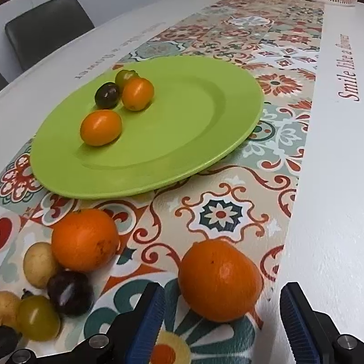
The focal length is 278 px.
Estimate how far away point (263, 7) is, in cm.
54.6
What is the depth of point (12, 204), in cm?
19.8
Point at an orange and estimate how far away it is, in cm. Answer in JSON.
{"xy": [220, 279], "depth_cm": 11.3}
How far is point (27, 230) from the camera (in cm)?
17.9
